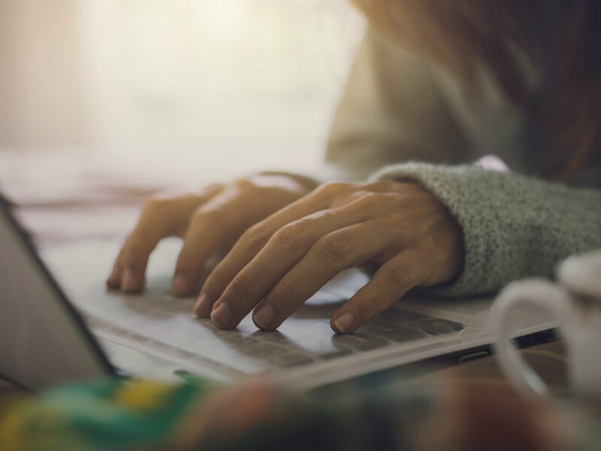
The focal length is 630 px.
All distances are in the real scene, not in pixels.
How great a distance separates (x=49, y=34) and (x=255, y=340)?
280 centimetres

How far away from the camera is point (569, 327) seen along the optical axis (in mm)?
203

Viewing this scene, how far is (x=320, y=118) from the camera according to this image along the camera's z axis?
2785mm

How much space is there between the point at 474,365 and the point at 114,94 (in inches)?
117

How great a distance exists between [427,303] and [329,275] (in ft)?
0.29

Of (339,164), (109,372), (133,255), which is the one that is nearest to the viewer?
(109,372)

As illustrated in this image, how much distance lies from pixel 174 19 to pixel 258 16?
0.38 meters

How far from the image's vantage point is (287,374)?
0.28 metres

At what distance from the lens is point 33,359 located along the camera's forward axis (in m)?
0.31

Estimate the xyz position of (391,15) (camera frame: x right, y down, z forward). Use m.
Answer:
(0.10, -0.23, 0.69)

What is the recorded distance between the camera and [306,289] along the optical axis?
0.38m

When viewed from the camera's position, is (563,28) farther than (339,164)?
No

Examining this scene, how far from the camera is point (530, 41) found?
0.70m

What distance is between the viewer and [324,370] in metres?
0.29

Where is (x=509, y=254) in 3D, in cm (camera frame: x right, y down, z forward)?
(15, 2, 46)

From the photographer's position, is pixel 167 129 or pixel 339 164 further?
pixel 167 129

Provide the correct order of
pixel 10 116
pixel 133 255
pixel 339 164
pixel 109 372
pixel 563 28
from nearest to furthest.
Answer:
1. pixel 109 372
2. pixel 133 255
3. pixel 563 28
4. pixel 339 164
5. pixel 10 116

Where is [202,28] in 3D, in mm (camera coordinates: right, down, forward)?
(-452, -906, 2926)

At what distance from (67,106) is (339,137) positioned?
243cm

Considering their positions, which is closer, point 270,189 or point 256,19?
point 270,189

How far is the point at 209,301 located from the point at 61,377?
0.14 meters

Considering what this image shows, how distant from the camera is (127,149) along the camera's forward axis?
302 cm

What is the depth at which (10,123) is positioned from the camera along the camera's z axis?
9.27 feet
